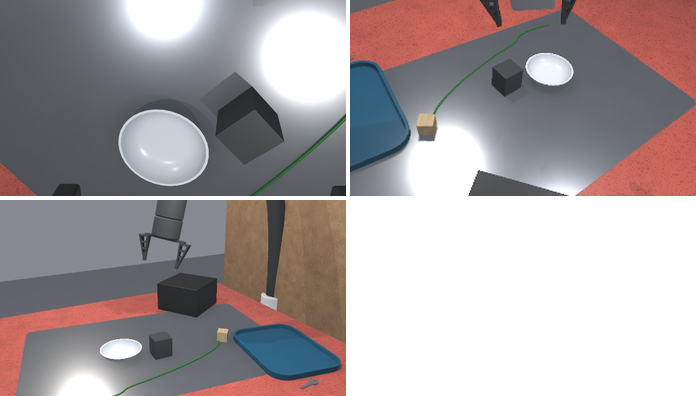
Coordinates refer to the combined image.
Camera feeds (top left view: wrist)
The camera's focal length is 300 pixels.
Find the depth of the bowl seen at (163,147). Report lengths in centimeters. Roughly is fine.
36 centimeters.
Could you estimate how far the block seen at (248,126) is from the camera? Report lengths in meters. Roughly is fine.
0.27 meters.
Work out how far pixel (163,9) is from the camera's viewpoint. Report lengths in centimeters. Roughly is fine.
29 centimeters.
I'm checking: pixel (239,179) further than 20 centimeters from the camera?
Yes.
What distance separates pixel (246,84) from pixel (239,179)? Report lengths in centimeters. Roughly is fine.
13 centimeters.
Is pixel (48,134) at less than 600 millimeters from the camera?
Yes.
